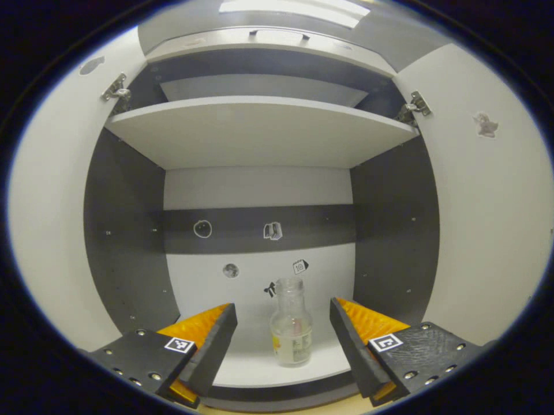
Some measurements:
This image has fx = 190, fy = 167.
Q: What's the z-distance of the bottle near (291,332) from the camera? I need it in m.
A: The depth is 0.202m.
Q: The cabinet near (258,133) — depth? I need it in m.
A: Somewhere near 0.282m.
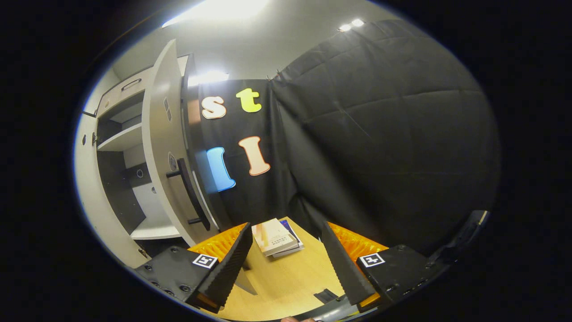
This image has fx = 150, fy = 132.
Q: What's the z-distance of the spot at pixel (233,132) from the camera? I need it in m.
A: The depth is 0.961m.
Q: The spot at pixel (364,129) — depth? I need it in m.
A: Somewhere near 0.567m.
